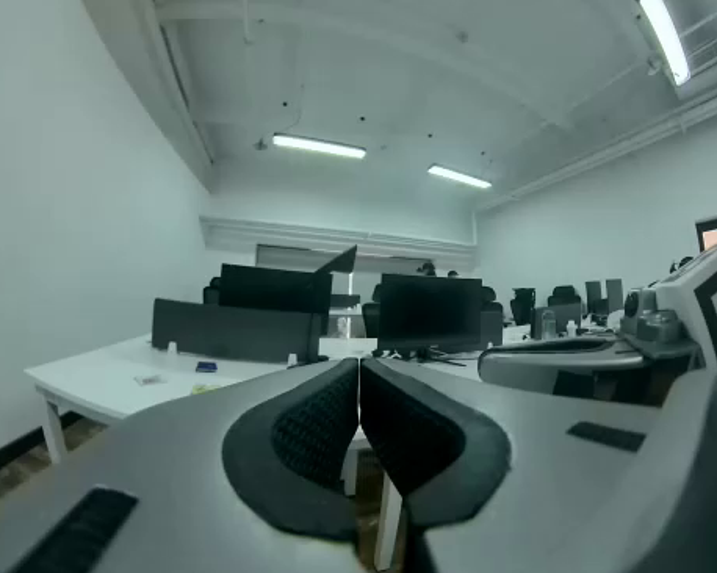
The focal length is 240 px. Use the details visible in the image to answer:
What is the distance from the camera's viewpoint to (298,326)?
112.5 cm

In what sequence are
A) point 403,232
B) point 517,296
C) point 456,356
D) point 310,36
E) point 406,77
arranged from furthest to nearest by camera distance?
point 403,232
point 517,296
point 406,77
point 310,36
point 456,356

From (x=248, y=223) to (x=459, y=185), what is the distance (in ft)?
13.259

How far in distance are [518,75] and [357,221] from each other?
319.1cm

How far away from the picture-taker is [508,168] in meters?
3.502

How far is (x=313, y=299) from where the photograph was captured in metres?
1.319

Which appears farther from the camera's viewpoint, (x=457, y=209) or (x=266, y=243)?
(x=457, y=209)

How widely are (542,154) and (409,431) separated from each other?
474.0cm

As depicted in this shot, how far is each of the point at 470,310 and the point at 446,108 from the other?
276.0cm

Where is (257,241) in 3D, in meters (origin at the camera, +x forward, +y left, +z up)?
(3.847, 1.756, 0.737)

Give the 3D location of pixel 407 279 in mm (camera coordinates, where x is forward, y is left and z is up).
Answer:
(1133, -238, 31)

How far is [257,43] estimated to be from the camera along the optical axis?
5.093 ft

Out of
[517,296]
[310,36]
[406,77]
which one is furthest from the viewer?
[517,296]

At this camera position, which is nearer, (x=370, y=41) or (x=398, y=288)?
(x=398, y=288)

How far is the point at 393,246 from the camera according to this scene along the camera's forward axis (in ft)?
13.416

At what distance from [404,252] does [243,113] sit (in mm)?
3444

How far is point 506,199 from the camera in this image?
3.765m

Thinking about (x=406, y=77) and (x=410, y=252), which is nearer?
(x=406, y=77)

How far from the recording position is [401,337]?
1138mm

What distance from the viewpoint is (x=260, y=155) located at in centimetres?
351.4

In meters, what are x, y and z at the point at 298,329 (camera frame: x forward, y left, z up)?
(1.125, 0.287, -0.211)

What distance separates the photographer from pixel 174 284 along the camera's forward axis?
8.348ft

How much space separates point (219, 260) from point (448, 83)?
430.7cm
